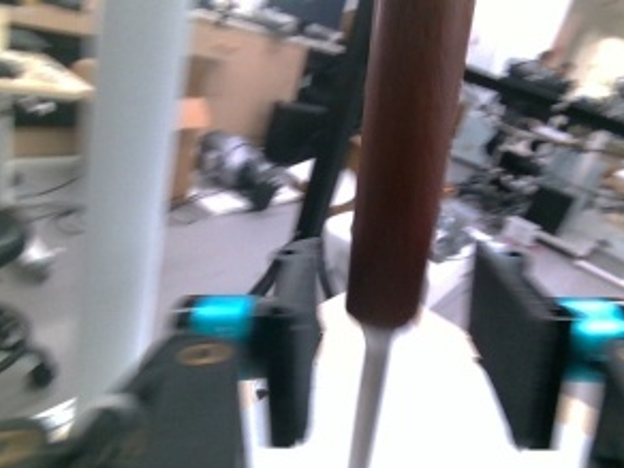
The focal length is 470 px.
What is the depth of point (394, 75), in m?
0.073
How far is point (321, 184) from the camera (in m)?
1.449
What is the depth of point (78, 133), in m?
2.323
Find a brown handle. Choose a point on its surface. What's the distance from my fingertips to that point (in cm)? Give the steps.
Where the fingertips would meet: at (390, 286), depth ≈ 11.4 cm
Brown handle: at (422, 30), depth ≈ 7.0 cm
Forward = object depth - fingertip depth = 7.0 - 11.4 = -4.4 cm
Right of the fingertips ≈ 0.1 cm
Down from the fingertips ≈ -4.2 cm
Straight-line distance = √(forward² + right² + down²) = √((-4.4)² + 0.1² + (-4.2)²) = 6.1 cm
